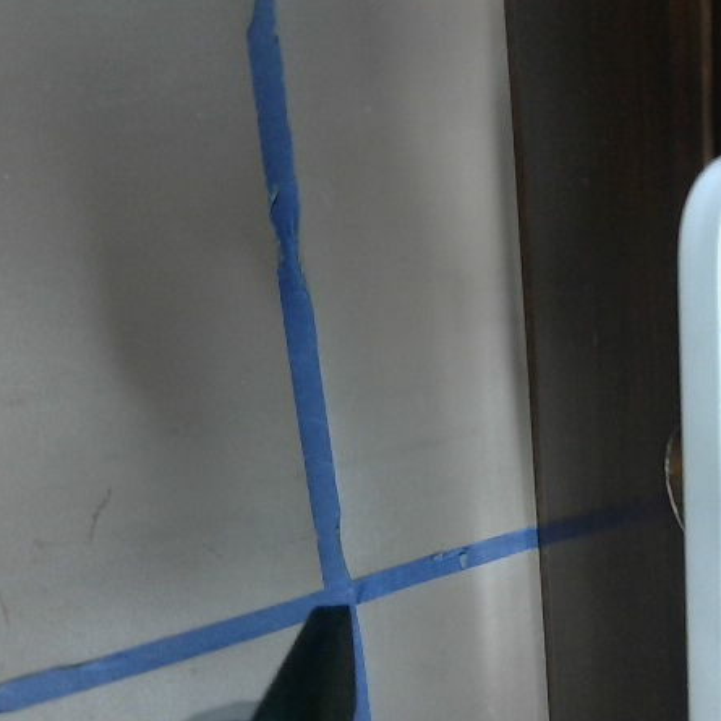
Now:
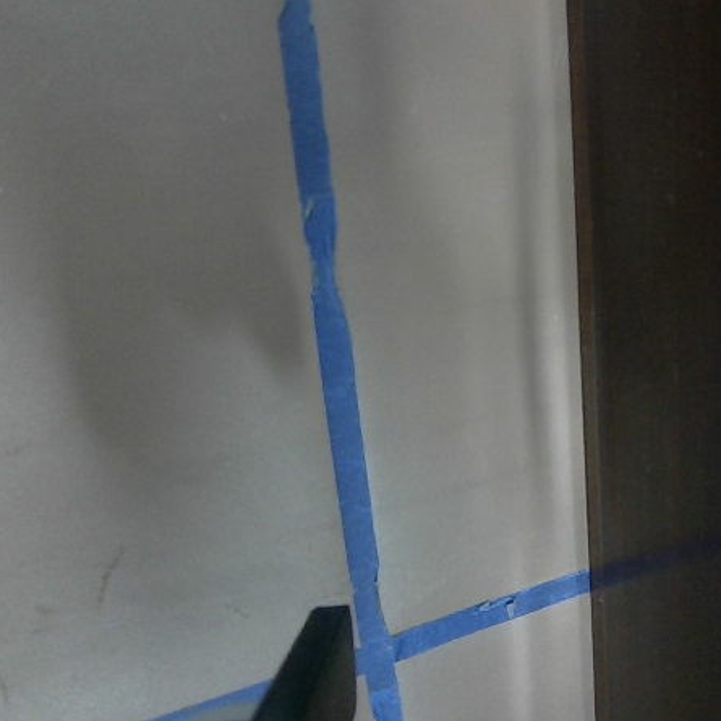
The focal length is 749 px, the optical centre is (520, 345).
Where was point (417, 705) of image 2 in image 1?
[377, 645]
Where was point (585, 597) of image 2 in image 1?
[534, 551]
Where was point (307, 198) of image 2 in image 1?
[272, 185]
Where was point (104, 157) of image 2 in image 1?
[96, 149]
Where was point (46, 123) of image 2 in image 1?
[46, 120]
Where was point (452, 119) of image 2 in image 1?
[403, 117]
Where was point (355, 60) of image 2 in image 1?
[315, 66]
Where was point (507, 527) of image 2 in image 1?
[459, 484]
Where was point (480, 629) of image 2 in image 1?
[435, 577]
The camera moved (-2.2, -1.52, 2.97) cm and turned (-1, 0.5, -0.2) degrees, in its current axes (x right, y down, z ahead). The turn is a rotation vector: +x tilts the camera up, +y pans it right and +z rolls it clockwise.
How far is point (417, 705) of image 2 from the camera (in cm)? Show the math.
Same point in image 1: (377, 645)
Lens distortion: small
Without the rotation = (377, 645) rotated by (1, -0.5, 0.2) degrees = (370, 630)
Shift in y = 630 − 705 = -75 px
Pixels from centre = 630 − 345 = 285 px
Depth = (focal length × move down − pixels from centre × move ahead) / shift = (749 × (-1.52) − 285 × 2.97) / (-75) = (-1138.48 − 846.45) / (-75) = -1984.93 / (-75) = 26.5 cm
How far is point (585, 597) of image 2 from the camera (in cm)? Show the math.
Same point in image 1: (534, 551)
Lens distortion: small
Without the rotation = (534, 551) rotated by (1, -0.5, 0.2) degrees = (527, 537)
Shift in y = 537 − 597 = -60 px
Pixels from centre = 537 − 345 = 192 px
Depth = (focal length × move down − pixels from centre × move ahead) / shift = (749 × (-1.52) − 192 × 2.97) / (-60) = (-1138.48 − 570.24) / (-60) = -1708.72 / (-60) = 28.5 cm
